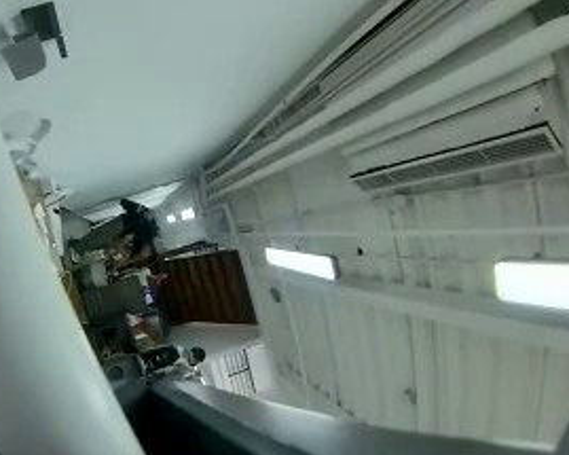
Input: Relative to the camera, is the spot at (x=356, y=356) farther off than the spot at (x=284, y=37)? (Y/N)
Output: Y
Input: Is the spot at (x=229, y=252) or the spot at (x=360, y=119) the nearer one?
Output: the spot at (x=360, y=119)
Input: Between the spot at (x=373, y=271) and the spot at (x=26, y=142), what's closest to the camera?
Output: the spot at (x=26, y=142)
